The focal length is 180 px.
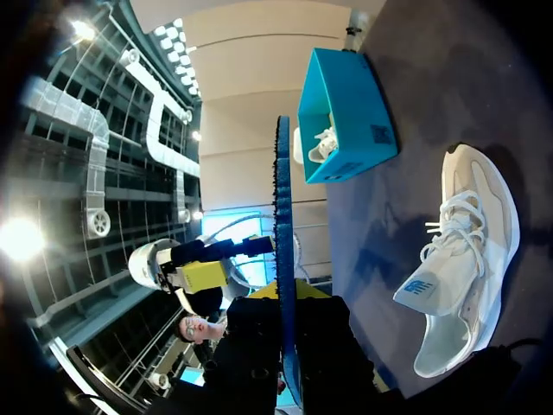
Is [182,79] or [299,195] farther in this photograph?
[182,79]

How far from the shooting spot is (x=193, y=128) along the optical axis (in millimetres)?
5069

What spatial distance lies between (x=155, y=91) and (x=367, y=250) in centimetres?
531.7

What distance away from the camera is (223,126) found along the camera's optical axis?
187.1cm

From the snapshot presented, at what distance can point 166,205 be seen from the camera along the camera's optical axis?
16.702 ft

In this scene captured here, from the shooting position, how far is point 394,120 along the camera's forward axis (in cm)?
30.3

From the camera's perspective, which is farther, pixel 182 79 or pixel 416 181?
pixel 182 79

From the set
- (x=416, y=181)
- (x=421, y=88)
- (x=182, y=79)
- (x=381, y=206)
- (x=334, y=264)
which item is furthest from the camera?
(x=182, y=79)

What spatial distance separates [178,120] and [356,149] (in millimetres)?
6436

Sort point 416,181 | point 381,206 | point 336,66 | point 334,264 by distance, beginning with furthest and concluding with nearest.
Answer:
point 334,264, point 381,206, point 336,66, point 416,181

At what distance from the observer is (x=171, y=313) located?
14.309 ft

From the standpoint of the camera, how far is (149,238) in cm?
421.4

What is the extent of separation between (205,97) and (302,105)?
1947mm

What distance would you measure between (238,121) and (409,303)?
2214mm

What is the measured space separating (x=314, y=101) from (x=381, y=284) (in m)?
0.632

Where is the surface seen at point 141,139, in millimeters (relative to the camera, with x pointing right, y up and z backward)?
(-3629, 1793, -3095)

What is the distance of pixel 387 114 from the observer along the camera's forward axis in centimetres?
31.2

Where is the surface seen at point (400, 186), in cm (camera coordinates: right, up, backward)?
(23.5, 5.6, -33.1)

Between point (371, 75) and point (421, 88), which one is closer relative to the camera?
point (421, 88)

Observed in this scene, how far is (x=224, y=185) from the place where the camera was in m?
1.916

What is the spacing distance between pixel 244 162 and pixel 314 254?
4.279ft

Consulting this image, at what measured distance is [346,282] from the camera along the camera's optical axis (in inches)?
27.48

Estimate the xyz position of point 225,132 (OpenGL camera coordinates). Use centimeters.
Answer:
(-74.2, 92.7, -187.7)
